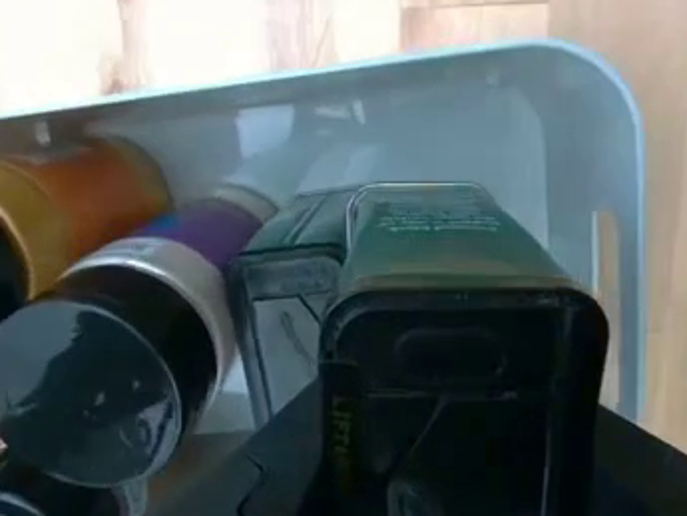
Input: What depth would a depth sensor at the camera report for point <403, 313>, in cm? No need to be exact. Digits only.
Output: 7
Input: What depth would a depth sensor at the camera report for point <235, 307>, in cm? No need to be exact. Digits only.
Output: 16
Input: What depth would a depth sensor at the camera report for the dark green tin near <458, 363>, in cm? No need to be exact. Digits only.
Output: 7
